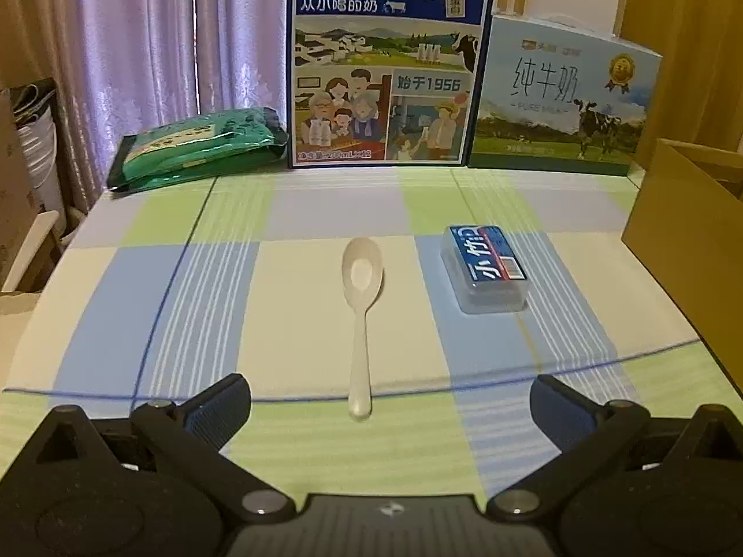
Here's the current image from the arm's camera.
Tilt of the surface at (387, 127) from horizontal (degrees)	88 degrees
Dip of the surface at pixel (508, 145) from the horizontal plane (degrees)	88 degrees
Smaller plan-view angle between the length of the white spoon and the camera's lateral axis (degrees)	87 degrees
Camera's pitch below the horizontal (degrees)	41 degrees
